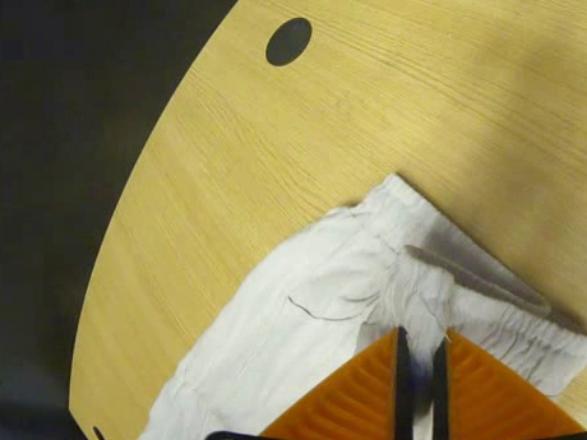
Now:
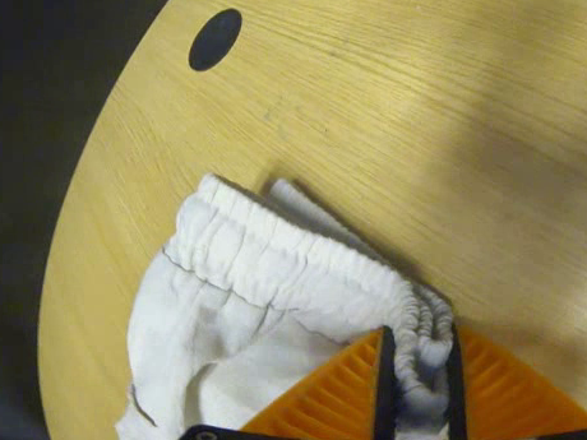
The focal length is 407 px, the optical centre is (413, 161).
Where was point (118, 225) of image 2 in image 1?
[197, 187]
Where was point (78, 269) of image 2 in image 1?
[148, 226]
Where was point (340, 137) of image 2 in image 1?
[395, 124]
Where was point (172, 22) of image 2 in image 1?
[246, 22]
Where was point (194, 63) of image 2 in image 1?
[271, 59]
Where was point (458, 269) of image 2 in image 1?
[472, 212]
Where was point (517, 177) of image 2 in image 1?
[512, 155]
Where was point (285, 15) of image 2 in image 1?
[347, 29]
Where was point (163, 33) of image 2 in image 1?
[239, 31]
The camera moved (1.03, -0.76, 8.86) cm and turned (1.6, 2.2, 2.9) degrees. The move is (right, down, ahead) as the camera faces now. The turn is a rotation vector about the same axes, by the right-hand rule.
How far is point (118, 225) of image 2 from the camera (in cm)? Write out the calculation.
Match in image 1: (197, 187)
Lens distortion: too large to triangulate
Depth ~ 24.9 cm
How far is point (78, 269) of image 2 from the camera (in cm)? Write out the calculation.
Match in image 1: (148, 226)
Lens distortion: too large to triangulate
Depth ~ 26.3 cm
